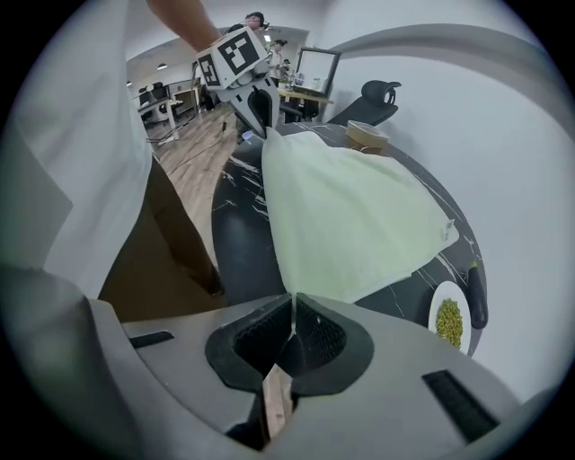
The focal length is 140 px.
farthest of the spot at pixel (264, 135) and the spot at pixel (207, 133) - the spot at pixel (207, 133)
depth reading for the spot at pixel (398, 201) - 0.208 m
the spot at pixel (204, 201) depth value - 1.019 m
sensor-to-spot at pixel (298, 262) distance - 0.136 m
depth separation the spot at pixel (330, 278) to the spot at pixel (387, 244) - 0.024 m
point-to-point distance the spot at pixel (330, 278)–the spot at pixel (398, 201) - 0.198 m
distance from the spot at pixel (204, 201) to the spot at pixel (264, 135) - 1.043 m
